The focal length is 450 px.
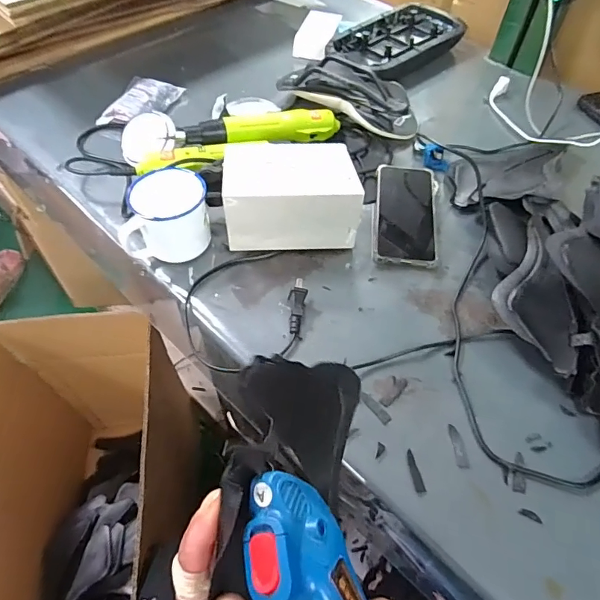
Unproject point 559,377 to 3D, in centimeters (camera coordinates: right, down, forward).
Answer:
(26.8, 8.0, 46.2)

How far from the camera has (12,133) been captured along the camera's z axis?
0.706 metres

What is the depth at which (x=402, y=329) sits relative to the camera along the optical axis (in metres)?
0.510

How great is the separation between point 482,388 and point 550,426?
7.2 cm

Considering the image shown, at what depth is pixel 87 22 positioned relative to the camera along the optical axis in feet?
2.647

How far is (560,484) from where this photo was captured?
1.352ft

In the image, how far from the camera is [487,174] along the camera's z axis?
24.90 inches

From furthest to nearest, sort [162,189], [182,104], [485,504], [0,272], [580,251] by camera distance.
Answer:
[0,272] → [182,104] → [162,189] → [580,251] → [485,504]

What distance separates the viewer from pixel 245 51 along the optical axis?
0.865 m

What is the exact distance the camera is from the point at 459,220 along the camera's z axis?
2.001 feet

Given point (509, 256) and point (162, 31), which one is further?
point (162, 31)

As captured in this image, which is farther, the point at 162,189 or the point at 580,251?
the point at 162,189

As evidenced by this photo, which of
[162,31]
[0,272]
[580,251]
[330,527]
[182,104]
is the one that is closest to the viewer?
[330,527]

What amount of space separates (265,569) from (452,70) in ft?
3.035

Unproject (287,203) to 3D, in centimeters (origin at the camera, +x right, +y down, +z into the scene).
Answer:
(-1.4, -11.0, 51.0)

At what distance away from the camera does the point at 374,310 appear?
522mm

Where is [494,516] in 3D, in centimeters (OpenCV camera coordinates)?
(17.2, 19.2, 39.7)

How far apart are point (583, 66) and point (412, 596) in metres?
0.929

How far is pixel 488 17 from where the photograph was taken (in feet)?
2.877

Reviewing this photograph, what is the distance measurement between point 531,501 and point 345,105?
1.929ft

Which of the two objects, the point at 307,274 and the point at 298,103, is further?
the point at 298,103

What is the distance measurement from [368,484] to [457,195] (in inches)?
16.17

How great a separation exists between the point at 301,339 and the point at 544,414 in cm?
25.8
